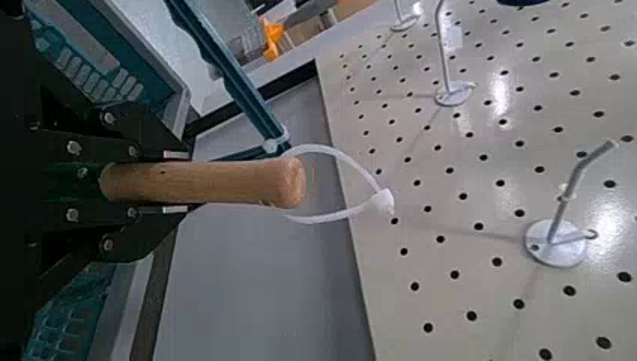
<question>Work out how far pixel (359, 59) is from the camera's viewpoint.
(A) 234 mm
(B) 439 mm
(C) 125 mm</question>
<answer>B</answer>
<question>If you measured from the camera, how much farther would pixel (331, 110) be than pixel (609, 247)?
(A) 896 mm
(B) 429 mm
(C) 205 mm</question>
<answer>C</answer>
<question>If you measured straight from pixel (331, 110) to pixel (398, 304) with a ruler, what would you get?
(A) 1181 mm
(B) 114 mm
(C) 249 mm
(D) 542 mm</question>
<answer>C</answer>
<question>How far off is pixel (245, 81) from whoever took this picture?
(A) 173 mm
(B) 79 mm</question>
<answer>A</answer>
